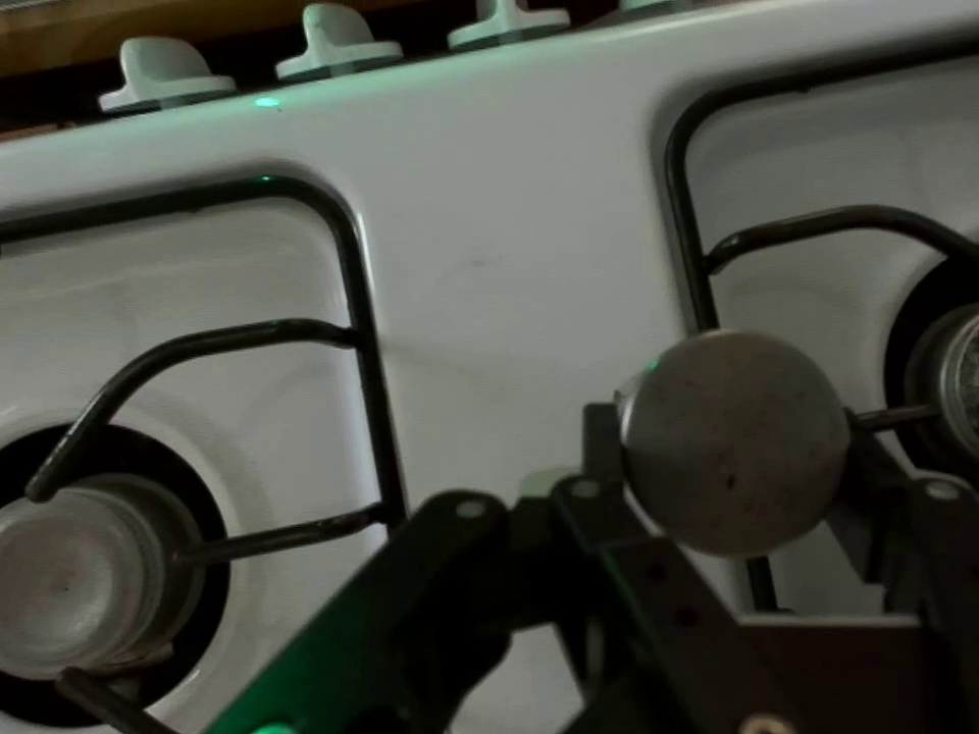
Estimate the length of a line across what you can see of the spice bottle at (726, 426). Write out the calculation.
Actual span ≈ 4.3 cm
Edge pixels: (684, 341), (785, 544)
Apparent span = √((785 - 684)² + (544 - 341)²) = 227 px
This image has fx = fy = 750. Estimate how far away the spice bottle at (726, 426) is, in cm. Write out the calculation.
Depth = focal length × actual span / apparent span = 750 × 4.3 / 227 = 14.2 cm
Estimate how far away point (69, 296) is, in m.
0.253
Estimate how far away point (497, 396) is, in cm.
23.7
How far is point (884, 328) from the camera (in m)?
0.261
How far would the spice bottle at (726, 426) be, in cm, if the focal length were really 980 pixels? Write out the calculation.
Depth = focal length × actual span / apparent span = 980 × 4.3 / 227 = 18.6 cm
